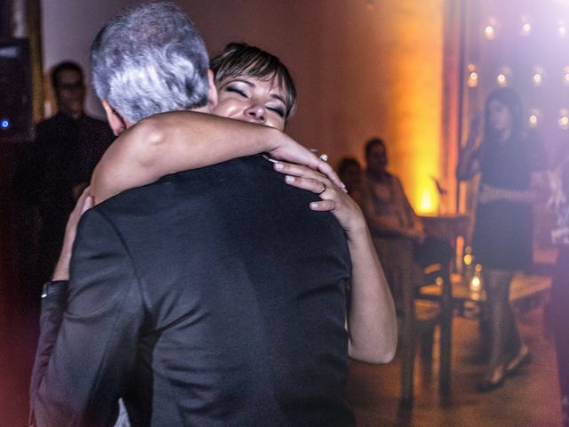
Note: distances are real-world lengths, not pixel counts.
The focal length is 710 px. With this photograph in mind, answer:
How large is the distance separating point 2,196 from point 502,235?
2738 mm

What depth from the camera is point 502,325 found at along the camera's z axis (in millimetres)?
4125

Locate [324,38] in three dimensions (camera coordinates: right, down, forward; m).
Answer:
(0.36, -1.54, 6.24)

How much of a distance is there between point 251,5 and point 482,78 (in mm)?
3796

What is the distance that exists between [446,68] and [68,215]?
6007mm

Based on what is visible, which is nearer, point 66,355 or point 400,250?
point 66,355

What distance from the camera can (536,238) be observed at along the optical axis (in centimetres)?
805

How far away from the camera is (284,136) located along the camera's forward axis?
1.15m

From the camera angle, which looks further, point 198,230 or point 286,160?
point 286,160

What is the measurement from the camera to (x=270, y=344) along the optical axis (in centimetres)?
97

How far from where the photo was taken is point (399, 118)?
7434 millimetres

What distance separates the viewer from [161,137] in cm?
98

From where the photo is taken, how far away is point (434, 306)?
611cm

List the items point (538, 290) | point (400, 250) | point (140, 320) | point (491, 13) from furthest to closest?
1. point (491, 13)
2. point (538, 290)
3. point (400, 250)
4. point (140, 320)

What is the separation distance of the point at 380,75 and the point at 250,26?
2127mm

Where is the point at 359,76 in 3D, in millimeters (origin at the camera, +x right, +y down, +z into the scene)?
(718, -1314, 6777)

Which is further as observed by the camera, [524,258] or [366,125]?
[366,125]

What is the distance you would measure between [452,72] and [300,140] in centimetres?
288

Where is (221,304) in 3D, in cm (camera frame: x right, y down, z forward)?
(-8, 12, 92)

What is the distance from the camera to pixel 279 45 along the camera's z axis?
5.71 m

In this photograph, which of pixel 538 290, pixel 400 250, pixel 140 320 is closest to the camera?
pixel 140 320

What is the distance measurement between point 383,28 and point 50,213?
5.02m

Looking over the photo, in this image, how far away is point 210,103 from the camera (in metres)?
1.10
